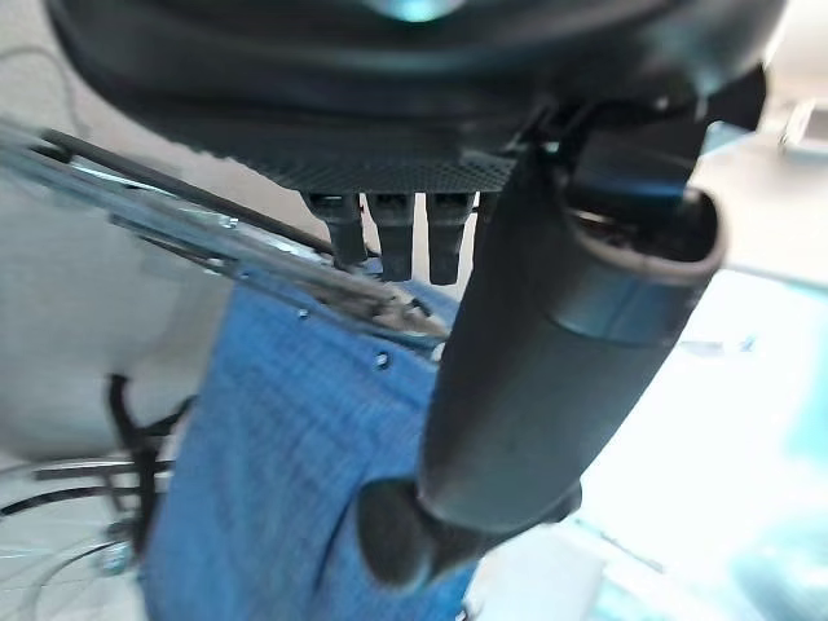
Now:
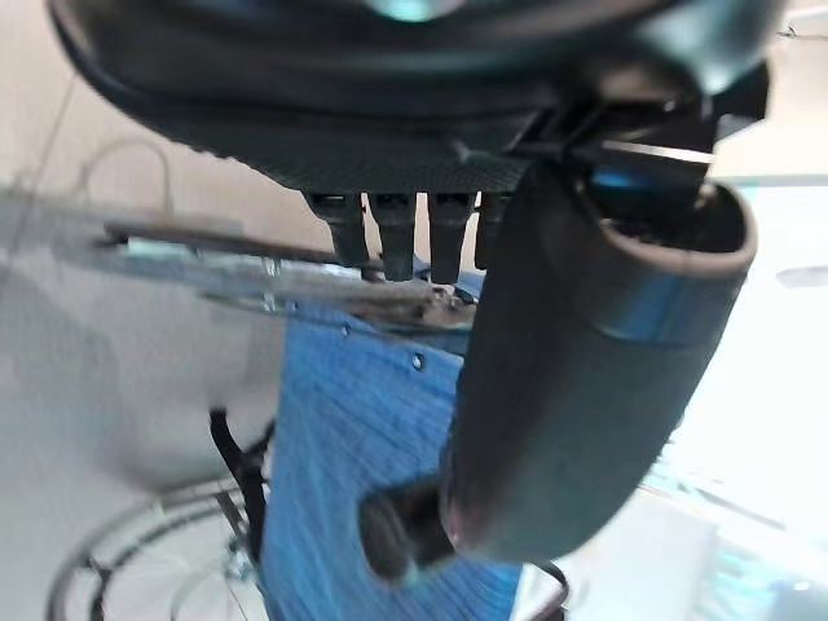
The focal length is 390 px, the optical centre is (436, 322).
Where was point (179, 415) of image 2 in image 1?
[71, 376]
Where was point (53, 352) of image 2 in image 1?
out of view
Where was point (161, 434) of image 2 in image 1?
[45, 393]
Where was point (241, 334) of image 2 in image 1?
[166, 297]
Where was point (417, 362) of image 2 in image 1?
[381, 361]
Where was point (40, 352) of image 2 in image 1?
out of view
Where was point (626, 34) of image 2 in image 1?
on the gripper
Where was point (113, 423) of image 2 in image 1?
out of view
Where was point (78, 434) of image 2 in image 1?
out of view
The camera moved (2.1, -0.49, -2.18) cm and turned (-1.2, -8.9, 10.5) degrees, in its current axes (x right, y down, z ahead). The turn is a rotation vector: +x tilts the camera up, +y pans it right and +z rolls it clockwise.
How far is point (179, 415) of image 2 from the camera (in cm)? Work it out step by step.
In image 1: (71, 376)
Lens distortion: small
Without the rotation = (71, 376) rotated by (1.2, 8.9, -10.5) degrees = (184, 415)
Disparity in x = 184 - 179 = 5 px, too small to triangulate
Depth by eye ≈ 66.7 cm
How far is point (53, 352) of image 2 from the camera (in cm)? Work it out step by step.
In image 1: out of view, so can't triangulate
Depth by eye ≈ 53.1 cm
